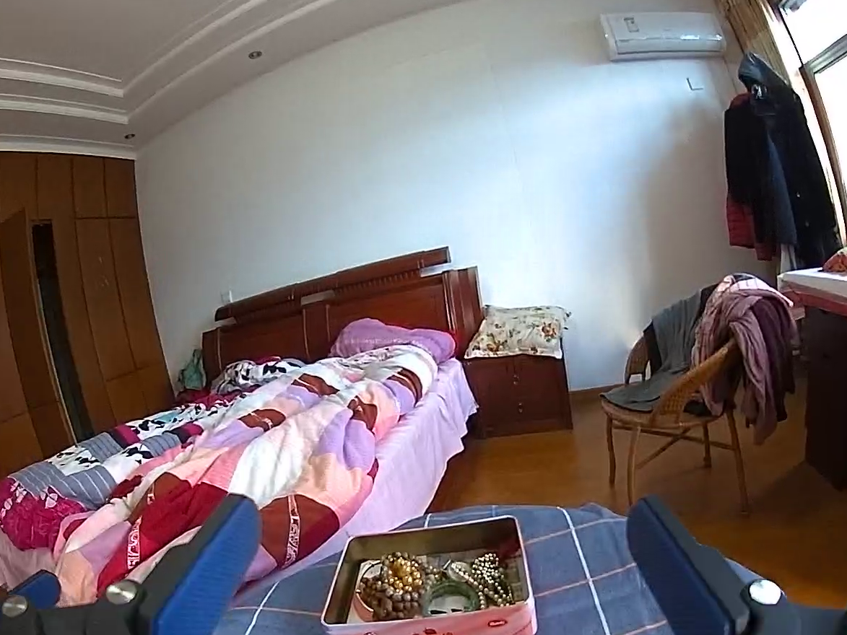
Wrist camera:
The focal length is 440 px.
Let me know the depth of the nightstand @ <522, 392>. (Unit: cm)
Somewhere near 229.9 cm.
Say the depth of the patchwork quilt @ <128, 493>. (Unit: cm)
Maybe 97.0 cm.
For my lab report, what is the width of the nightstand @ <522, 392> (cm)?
roughly 49.2 cm
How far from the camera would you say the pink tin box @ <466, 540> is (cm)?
It's 48.9 cm away.
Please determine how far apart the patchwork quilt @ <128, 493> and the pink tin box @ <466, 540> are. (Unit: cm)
They're about 101.7 cm apart.
